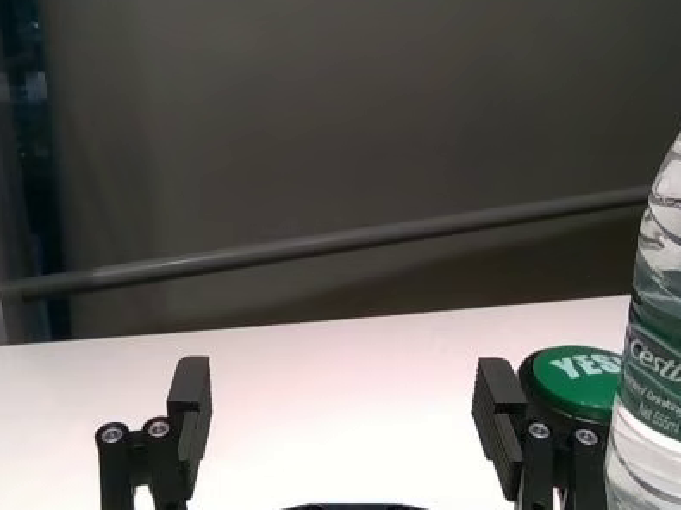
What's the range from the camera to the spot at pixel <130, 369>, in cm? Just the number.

44.8

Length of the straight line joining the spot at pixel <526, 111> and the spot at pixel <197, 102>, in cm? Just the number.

46.0

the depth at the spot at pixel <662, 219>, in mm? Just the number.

277

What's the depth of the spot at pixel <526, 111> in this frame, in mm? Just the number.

943

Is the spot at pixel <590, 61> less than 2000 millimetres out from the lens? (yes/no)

yes

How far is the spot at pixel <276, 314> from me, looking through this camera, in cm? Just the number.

89.3

